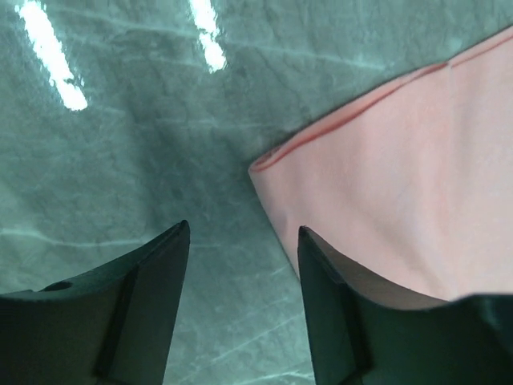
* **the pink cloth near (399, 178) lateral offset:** 3.7 inches right
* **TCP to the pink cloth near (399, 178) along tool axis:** 2.0 inches
